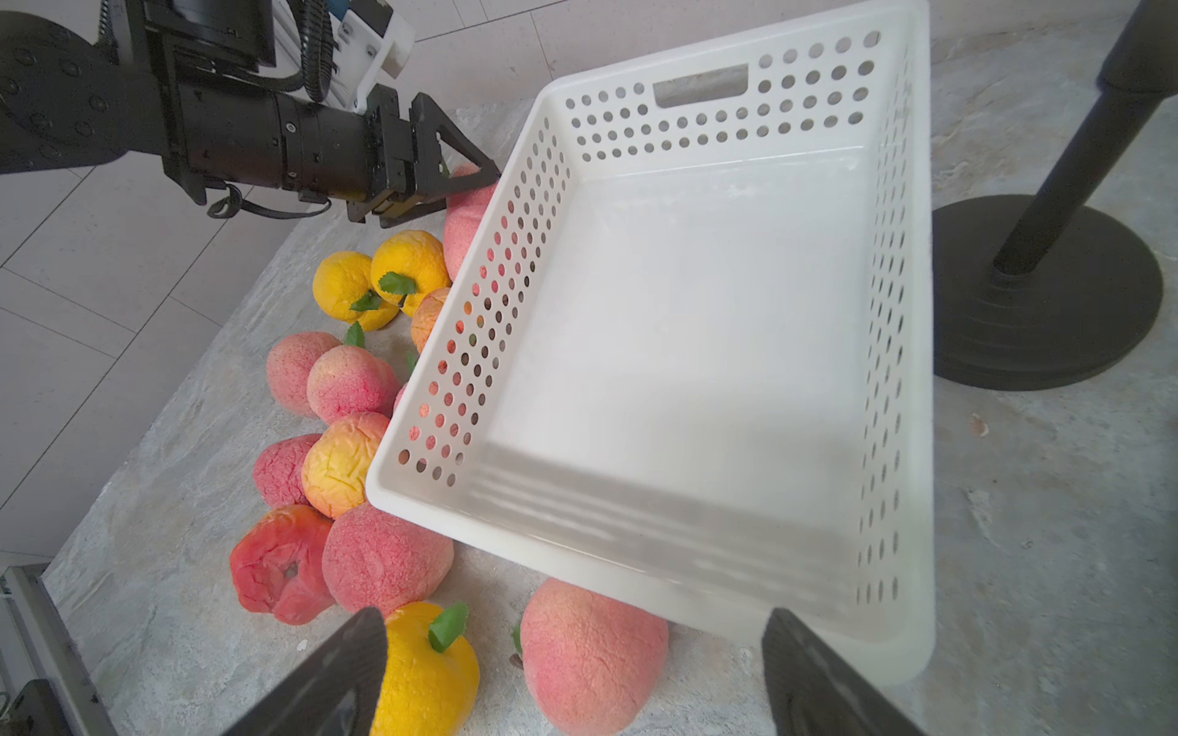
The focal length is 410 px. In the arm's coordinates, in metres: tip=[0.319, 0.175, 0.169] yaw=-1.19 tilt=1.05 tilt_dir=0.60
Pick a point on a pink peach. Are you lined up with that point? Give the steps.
Pink peach: pixel (592, 657)
Going straight down, the gripper lands at: (679, 644)
Offset right in the picture ≈ -0.029 m
Offset up in the picture ≈ -0.006 m
Picture right, in the arm's axes = (cos(yaw), sin(yaw)) = (cos(-1.19), sin(-1.19)) = (0.372, -0.928)
Picture up, in the arm's axes = (-sin(yaw), cos(yaw)) = (0.928, 0.372)
Move = offset right × picture right + offset up × picture up = -0.029 × (0.372, -0.928) + (-0.006) × (0.928, 0.372) = (-0.016, 0.025) m
Target = tip + move = (0.319, 0.175) + (-0.016, 0.025) = (0.303, 0.200) m
Distance to move = √((-0.016)² + 0.025²) = 0.030 m
Lined up (within 0.02 m)? 0.030 ≥ 0.02, so no
